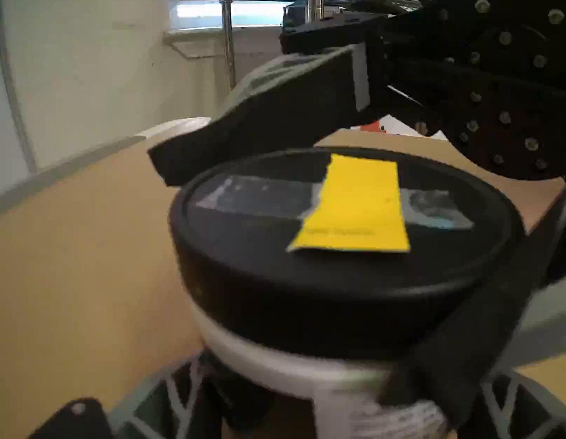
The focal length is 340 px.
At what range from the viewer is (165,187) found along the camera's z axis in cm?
28.4

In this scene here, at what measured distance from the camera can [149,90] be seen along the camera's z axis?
3.042 feet

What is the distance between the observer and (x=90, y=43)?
32.16 inches

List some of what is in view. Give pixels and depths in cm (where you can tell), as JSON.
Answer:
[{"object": "lid", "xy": [329, 287]}, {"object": "yellow tape strip", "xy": [355, 203], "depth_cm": 7.1}, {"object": "printed label", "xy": [384, 432], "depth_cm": 6.0}]

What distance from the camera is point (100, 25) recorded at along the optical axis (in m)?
0.810

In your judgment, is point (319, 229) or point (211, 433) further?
point (211, 433)

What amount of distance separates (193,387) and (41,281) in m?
0.144

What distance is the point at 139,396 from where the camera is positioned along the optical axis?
0.081 metres

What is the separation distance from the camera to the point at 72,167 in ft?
1.058

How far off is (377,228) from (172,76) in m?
1.001

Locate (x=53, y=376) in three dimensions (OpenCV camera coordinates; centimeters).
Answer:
(-9.3, 6.0, 12.8)

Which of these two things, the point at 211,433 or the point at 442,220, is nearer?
the point at 442,220

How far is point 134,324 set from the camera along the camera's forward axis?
153 millimetres

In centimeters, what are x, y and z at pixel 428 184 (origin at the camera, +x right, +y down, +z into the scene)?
(3.5, -0.9, 7.9)

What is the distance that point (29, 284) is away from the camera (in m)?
0.181

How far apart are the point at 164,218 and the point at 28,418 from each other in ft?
0.485

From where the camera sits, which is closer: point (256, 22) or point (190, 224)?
point (190, 224)
